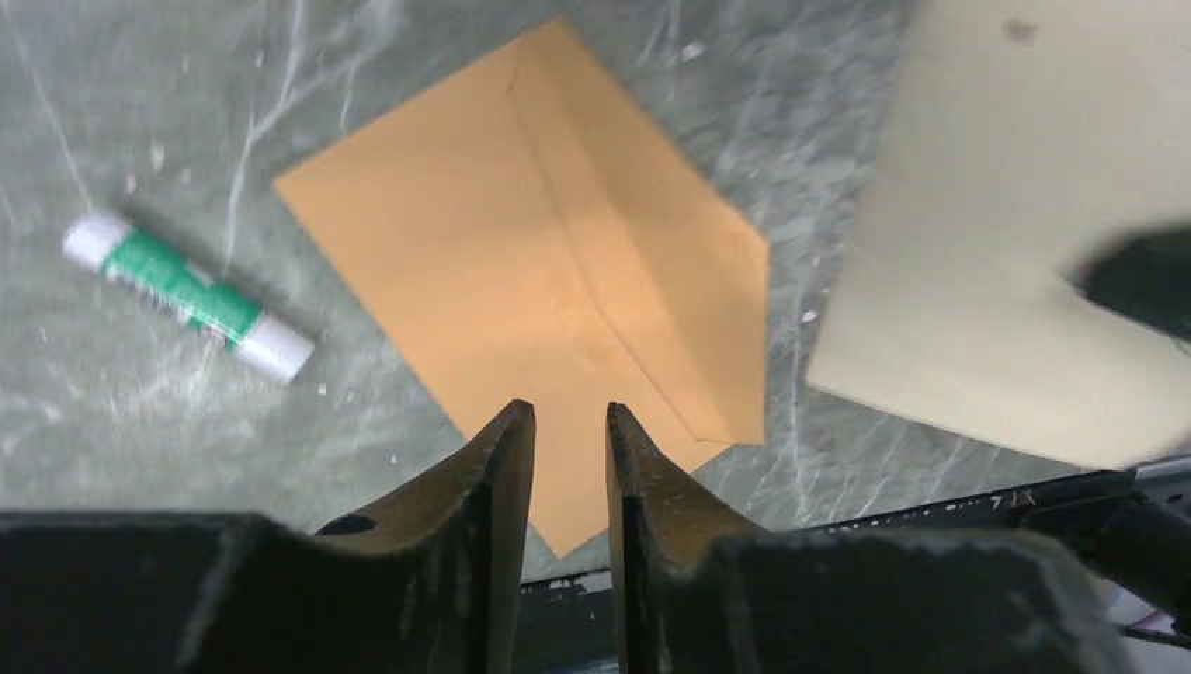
Estimate the envelope near (552, 266)'s real width, not how big it looks in the image. I need it in centimeters.
15.1 centimeters.
The envelope near (552, 266) — how long is it in centimeters?
22.0 centimeters.
Judging by the image, how wide do you think the green-and-white glue stick near (117, 252) is in centimeters?
1.8 centimeters.
Does the small white cap near (274, 350) surpass 3.8 centimeters in width? Answer yes or no.
No.
Pick the farther one: the green-and-white glue stick near (117, 252) or the envelope near (552, 266).
The envelope.
